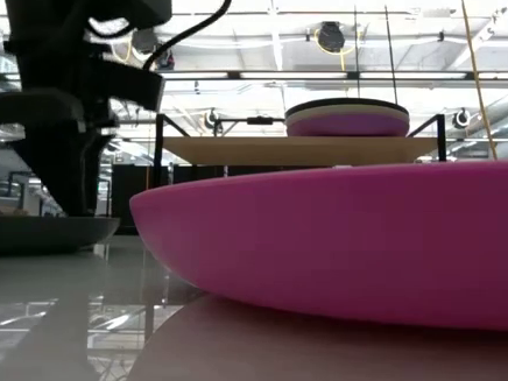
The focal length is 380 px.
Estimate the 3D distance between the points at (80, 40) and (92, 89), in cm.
4.0
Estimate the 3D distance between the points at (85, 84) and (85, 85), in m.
0.001
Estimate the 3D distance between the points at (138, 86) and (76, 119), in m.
0.078
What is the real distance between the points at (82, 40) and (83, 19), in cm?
2.6
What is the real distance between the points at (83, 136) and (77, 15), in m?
0.104
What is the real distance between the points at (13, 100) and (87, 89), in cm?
7.2
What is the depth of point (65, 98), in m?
0.244
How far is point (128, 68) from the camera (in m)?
0.313
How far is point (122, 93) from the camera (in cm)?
31.4
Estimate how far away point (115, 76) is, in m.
0.311
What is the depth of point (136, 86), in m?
0.316
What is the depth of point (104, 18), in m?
0.302
